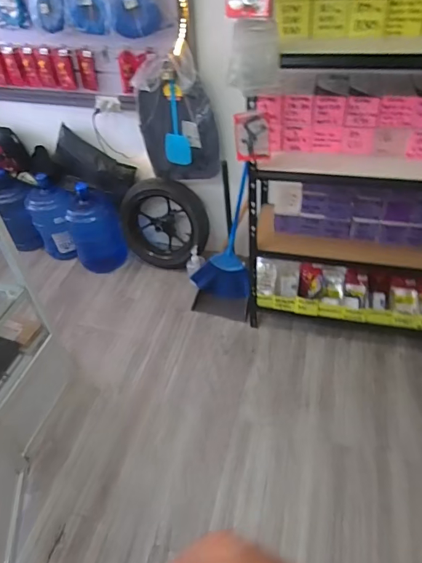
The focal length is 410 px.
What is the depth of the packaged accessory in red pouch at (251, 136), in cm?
123.2
